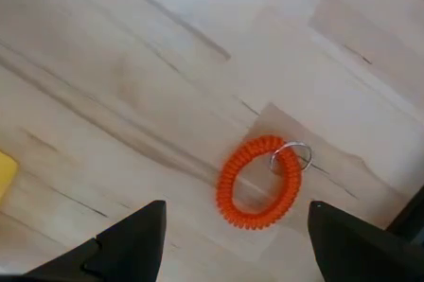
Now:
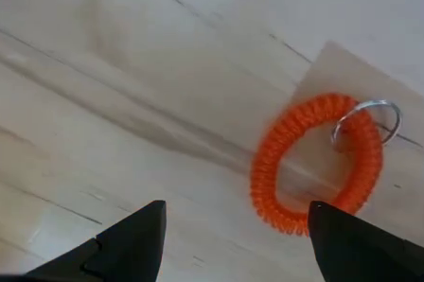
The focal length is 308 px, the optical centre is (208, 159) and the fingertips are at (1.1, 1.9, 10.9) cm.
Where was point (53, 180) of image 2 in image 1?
[75, 181]
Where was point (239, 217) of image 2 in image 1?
[207, 215]
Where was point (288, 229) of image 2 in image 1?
[239, 225]
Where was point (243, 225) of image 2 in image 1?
[209, 221]
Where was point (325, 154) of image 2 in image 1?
[265, 174]
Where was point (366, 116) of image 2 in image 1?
[291, 151]
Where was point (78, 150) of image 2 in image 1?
[97, 161]
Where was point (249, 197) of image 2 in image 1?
[214, 201]
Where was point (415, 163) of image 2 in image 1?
[323, 184]
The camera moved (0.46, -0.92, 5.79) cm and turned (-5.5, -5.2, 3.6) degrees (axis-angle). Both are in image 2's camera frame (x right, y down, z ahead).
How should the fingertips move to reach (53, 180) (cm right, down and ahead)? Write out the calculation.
Same point in image 1: (75, 181)
Lens distortion: small
With the camera's turn undone = (75, 181) rotated by (5.5, 5.2, -3.6) degrees = (108, 158)
Shift in x = 108 − 53 = 55 px
Pixels from centre = 108 − 208 = -100 px
Depth = (focal length × move right − pixels from centre × move ahead) / shift = (308 × 0.46 − (-100) × 5.79) / 55 = (141.68 − (-579)) / 55 = 720.68 / 55 = 13.1 cm
Right of the camera = (x − centre x) × depth / focal length = (53 − 208) × 13.1 / 308 = -6.6 cm
Down from the camera = (y − centre y) × depth / focal length = (180 − 159) × 13.1 / 308 = 0.9 cm
From the fingertips = (right, down, depth) − fingertips = (-6.6, 0.9, 13.1) − (1.1, 1.9, 10.9) = (-7.7, -1.0, 2.2) cm
Between the fingers? no
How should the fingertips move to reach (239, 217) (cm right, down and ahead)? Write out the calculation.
Same point in image 1: (207, 215)
Lens distortion: small
With the camera's turn undone = (207, 215) rotated by (5.5, 5.2, -3.6) degrees = (237, 184)
Shift in y = 184 − 217 = -33 px
Pixels from centre = 184 − 159 = 25 px
Depth = (focal length × move down − pixels from centre × move ahead) / shift = (308 × (-0.92) − 25 × 5.79) / (-33) = (-283.36 − 144.75) / (-33) = -428.11 / (-33) = 13.0 cm
Right of the camera = (x − centre x) × depth / focal length = (239 − 208) × 13.0 / 308 = 1.3 cm
Down from the camera = (y − centre y) × depth / focal length = (217 − 159) × 13.0 / 308 = 2.4 cm
From the fingertips = (right, down, depth) − fingertips = (1.3, 2.4, 13.0) − (1.1, 1.9, 10.9) = (0.2, 0.5, 2.1) cm
Between the fingers? no
